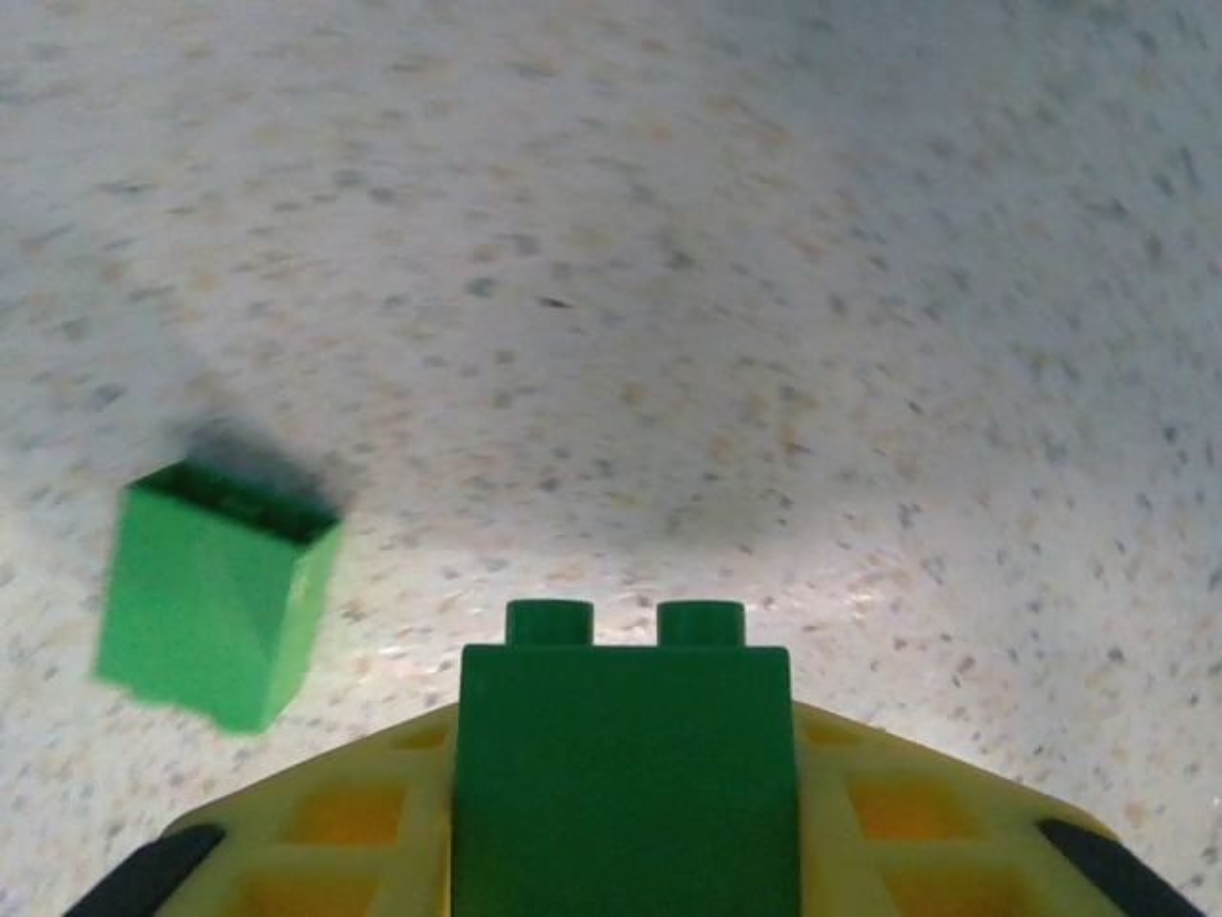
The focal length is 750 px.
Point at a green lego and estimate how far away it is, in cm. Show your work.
Pixel: (625, 774)
Endpoints: (457, 758), (793, 758)
Apparent size = 793 - 457 = 336 px
Physical size ≈ 3.2 cm
Distance = focal length × physical size / apparent size = 750 × 3.2 / 336 = 7.1 cm
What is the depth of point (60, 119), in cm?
11.8
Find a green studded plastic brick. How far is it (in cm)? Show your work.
Pixel: (222, 562)
Endpoints: (182, 705), (241, 482)
Apparent size = √((241 - 182)² + (705 - 482)²) = 231 px
Physical size ≈ 4.0 cm
Distance = focal length × physical size / apparent size = 750 × 4.0 / 231 = 13.0 cm
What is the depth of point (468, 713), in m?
0.072
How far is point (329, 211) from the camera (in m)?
0.119
